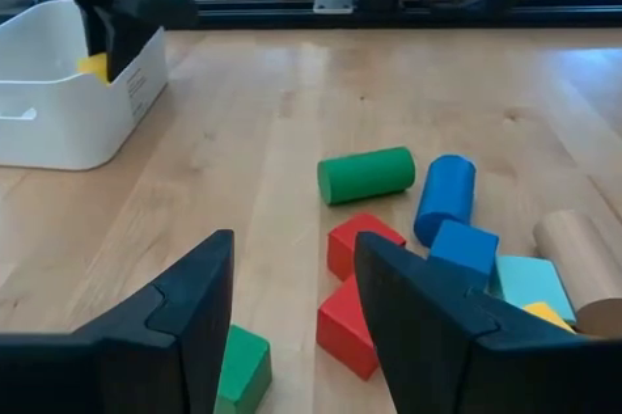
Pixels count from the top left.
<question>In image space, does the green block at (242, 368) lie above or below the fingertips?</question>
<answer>Below</answer>
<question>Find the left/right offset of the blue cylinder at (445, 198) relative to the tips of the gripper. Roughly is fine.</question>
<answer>Right 10 cm</answer>
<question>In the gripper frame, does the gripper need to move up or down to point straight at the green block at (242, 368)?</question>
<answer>Down</answer>
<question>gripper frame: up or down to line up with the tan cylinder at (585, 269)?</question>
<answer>Down</answer>
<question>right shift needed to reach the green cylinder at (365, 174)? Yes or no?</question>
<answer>Yes</answer>
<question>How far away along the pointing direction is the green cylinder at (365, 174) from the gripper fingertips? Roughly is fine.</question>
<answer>17 cm</answer>
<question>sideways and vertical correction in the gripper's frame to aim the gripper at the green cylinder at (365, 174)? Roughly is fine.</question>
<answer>Right 6 cm / down 4 cm</answer>
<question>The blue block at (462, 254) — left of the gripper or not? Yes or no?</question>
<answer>No</answer>
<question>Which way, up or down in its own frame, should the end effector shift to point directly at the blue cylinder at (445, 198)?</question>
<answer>Down</answer>
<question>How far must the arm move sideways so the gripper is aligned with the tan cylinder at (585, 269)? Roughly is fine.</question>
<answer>Right 15 cm</answer>
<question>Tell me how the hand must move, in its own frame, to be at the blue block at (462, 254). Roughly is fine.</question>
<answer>Right 10 cm / down 5 cm / forward 9 cm</answer>
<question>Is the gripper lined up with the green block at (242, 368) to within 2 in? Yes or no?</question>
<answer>No</answer>
